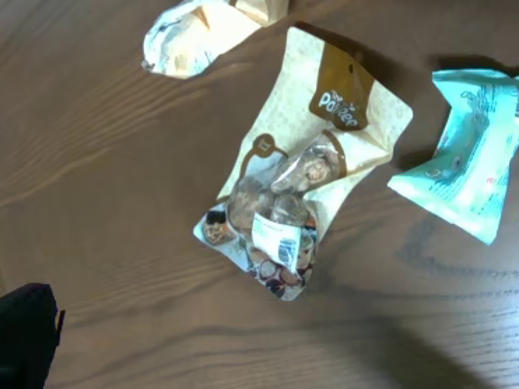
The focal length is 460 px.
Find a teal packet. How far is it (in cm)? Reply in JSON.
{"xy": [456, 185], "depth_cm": 31.8}
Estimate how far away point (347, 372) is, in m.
0.409
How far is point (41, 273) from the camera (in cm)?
62.0
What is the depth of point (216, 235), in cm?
45.0
